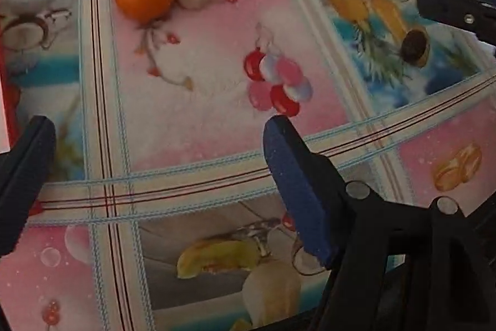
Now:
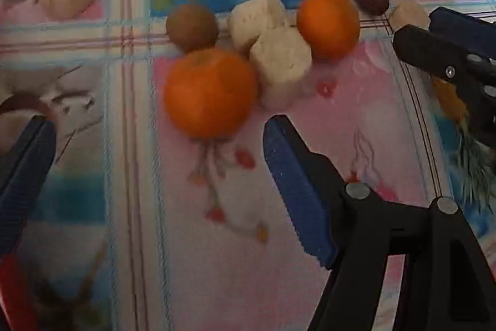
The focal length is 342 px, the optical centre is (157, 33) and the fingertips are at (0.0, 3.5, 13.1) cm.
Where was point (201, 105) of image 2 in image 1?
out of view
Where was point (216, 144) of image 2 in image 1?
[152, 29]
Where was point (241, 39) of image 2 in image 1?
out of view
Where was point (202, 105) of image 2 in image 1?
out of view
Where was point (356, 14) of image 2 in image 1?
out of view
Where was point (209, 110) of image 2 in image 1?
out of view
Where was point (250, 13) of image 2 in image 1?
out of view
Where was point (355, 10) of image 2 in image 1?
out of view
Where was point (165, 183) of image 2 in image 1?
[118, 55]
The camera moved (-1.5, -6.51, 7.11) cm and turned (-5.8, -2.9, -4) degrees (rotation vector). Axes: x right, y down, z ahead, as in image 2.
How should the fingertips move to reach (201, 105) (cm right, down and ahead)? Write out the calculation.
Same point in image 1: out of view, so can't triangulate
Depth ≈ 11.2 cm
Right of the camera = (x - centre x) * depth / focal length = (201 - 157) * 11.2 / 342 = 1.4 cm
Down from the camera = (y - centre y) * depth / focal length = (105 - 33) * 11.2 / 342 = 2.4 cm
From the fingertips = (right, down, depth) - fingertips = (1.4, 2.4, 11.2) - (0.0, 3.5, 13.1) = (1.4, -1.1, -1.9) cm
Would the fingertips close on that exact spot? maybe
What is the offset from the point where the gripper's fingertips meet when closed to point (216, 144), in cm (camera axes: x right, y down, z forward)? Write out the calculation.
Same point in image 1: (152, 29)
Lens distortion: small
Corrected for the turn = (152, 29) rotated by (5.8, 2.9, 4) degrees = (171, -6)
Shift in y = -6 - 144 = -150 px
Pixels from centre = -6 - 33 = -39 px
Depth = (focal length * move down - pixels from centre * move ahead) / shift = (342 * (-6.51) - (-39) * 7.11) / (-150) = (-2226.42 - (-277.29)) / (-150) = -1949.13 / (-150) = 13.0 cm
Right of the camera ≈ 2.3 cm
Down from the camera ≈ 4.4 cm
From the fingertips = (right, down, depth) - fingertips = (2.3, 4.4, 13.0) - (0.0, 3.5, 13.1) = (2.3, 0.9, -0.1) cm
Would the fingertips close on that exact spot? maybe
